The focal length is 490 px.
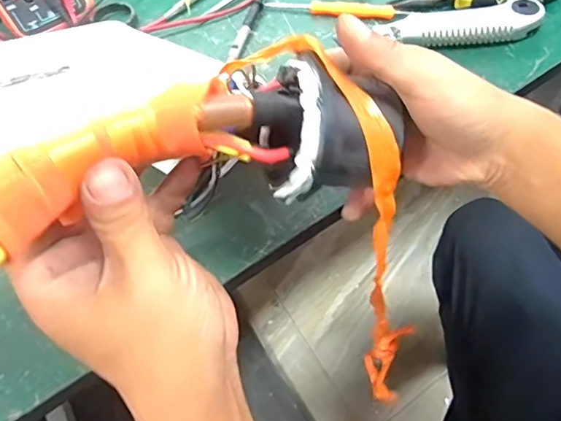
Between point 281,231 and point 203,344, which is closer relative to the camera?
point 203,344

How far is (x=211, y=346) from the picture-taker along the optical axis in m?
0.233

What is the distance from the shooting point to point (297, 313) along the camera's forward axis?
1137 mm

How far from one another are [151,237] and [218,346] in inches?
2.39

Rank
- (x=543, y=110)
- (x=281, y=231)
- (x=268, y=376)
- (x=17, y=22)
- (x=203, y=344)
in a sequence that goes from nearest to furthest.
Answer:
(x=203, y=344) < (x=543, y=110) < (x=281, y=231) < (x=17, y=22) < (x=268, y=376)

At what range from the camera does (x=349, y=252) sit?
1.151 meters

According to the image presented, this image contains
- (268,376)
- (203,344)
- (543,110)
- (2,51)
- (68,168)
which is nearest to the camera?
(68,168)

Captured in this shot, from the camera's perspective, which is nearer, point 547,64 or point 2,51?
point 547,64

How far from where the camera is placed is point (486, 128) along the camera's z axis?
0.249 m

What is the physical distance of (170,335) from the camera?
214 mm

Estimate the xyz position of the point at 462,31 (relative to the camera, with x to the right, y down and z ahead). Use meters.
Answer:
(0.155, -0.152, 0.384)

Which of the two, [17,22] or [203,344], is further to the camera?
[17,22]

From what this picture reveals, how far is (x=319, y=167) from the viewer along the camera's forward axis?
0.772 feet

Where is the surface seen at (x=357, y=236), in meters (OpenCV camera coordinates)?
(0.186, 0.056, 1.147)

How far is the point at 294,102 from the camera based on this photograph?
234 millimetres

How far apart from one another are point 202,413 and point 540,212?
223 mm

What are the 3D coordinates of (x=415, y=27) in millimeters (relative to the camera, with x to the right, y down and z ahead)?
(117, -159, 394)

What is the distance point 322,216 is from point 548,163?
0.154 m

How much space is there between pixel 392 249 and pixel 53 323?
99.7 centimetres

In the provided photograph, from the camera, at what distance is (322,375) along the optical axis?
106.0cm

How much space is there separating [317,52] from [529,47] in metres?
0.255

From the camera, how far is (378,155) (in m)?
0.252

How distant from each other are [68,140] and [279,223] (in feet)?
0.583
